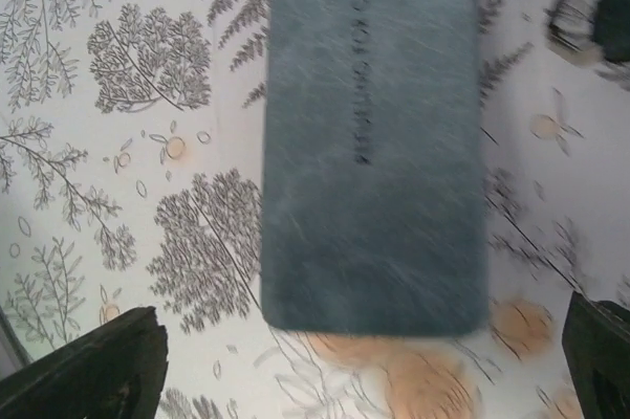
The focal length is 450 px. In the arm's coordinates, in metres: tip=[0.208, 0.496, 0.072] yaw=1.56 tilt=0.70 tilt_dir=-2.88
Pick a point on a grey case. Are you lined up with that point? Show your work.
Grey case: at (373, 246)
Spot straight below the gripper: (397, 320)
Error right in the image ≈ -0.006 m
Error up in the image ≈ 0.019 m
Image right, in the arm's axes = (cos(yaw), sin(yaw)) = (cos(1.56), sin(1.56)) = (0.011, 1.000)
Image up, in the arm's axes = (-sin(yaw), cos(yaw)) = (-1.000, 0.011)
Move = error right * image right + error up * image up = -0.006 * (0.011, 1.000) + 0.019 * (-1.000, 0.011) = (-0.019, -0.006) m
New position = tip + move = (0.208, 0.496) + (-0.019, -0.006) = (0.189, 0.490) m
Length of the move = sqrt((-0.019)^2 + (-0.006)^2) = 0.01992 m
Lined up (within 0.02 m)? 0.01992 < 0.02, so yes
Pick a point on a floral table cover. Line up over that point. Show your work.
Floral table cover: at (92, 15)
Spot straight below the gripper: (397, 320)
Error right in the image ≈ -0.149 m
Error up in the image ≈ 0.131 m
Image right, in the arm's axes = (cos(yaw), sin(yaw)) = (cos(1.56), sin(1.56)) = (0.011, 1.000)
Image up, in the arm's axes = (-sin(yaw), cos(yaw)) = (-1.000, 0.011)
Move = error right * image right + error up * image up = -0.149 * (0.011, 1.000) + 0.131 * (-1.000, 0.011) = (-0.133, -0.148) m
New position = tip + move = (0.208, 0.496) + (-0.133, -0.148) = (0.075, 0.348) m
Length of the move = sqrt((-0.133)^2 + (-0.148)^2) = 0.199 m
Already lined up (within 0.02 m)? 0.199 >= 0.02, so no
